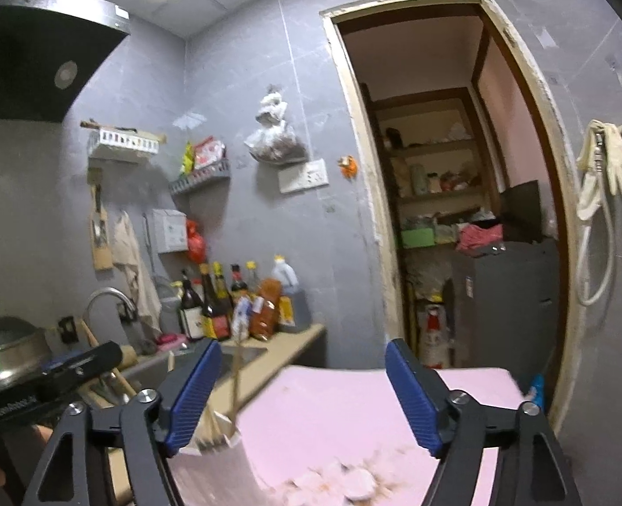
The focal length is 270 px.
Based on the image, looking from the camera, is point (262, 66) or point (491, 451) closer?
point (491, 451)

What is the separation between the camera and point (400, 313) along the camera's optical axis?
2.838 feet

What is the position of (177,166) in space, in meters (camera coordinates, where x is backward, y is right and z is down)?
(-1.052, -0.579, -0.391)

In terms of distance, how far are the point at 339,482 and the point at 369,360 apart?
0.666m

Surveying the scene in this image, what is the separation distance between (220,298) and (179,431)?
876mm

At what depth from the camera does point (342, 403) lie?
40.6 cm

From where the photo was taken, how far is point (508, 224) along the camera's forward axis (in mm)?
1288

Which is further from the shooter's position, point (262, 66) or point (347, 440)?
point (262, 66)

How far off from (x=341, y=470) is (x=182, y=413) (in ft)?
0.945

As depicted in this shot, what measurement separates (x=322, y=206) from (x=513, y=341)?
1062 millimetres

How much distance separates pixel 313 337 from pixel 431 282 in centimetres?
145.7

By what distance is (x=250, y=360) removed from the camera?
65.7 cm

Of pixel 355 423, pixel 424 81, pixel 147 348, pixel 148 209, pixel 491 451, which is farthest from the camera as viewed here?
pixel 424 81

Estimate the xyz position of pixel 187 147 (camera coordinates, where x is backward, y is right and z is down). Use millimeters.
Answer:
(-993, -511, -449)

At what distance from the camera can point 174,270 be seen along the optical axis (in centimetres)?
97.6

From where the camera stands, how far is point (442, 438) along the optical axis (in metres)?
0.061

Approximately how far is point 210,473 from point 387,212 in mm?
840

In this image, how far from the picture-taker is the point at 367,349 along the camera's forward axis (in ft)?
2.841

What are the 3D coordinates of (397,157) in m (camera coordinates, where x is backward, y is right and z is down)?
(-2.006, 0.692, -0.769)

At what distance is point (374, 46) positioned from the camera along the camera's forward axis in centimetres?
150.3

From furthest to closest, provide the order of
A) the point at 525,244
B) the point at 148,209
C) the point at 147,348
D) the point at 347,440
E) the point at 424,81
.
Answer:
the point at 424,81
the point at 525,244
the point at 148,209
the point at 147,348
the point at 347,440

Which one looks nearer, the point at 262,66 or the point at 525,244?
the point at 262,66

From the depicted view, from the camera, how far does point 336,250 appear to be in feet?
2.890
